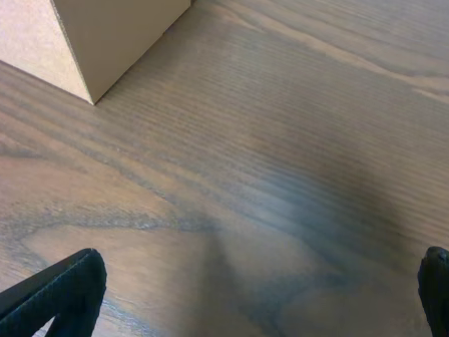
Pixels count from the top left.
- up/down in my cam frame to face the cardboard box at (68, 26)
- up
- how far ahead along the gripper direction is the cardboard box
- approximately 11.3 centimetres
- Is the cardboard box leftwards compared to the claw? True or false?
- true
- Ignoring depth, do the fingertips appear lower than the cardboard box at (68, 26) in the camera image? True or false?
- true
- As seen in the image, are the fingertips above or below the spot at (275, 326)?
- above
